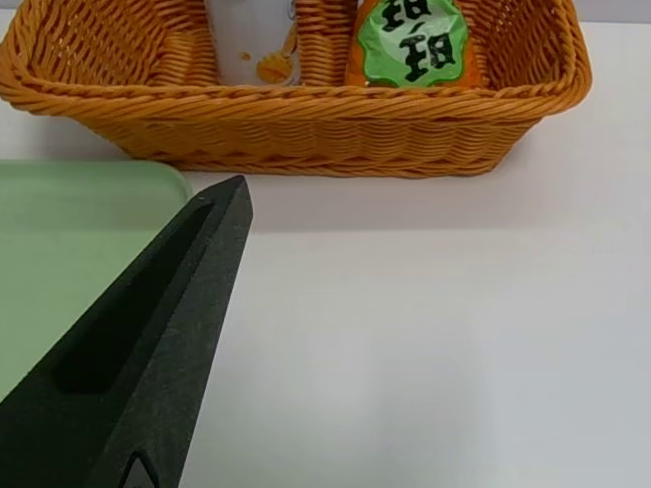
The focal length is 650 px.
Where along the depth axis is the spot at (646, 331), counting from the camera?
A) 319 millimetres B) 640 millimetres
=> A) 319 millimetres
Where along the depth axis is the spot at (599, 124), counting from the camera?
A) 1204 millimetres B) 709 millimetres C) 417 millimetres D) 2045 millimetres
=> C) 417 millimetres
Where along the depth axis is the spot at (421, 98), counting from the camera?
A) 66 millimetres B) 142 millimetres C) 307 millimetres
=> C) 307 millimetres
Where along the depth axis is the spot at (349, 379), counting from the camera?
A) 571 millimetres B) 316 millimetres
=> B) 316 millimetres
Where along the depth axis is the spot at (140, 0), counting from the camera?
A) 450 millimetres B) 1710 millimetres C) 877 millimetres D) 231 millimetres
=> A) 450 millimetres
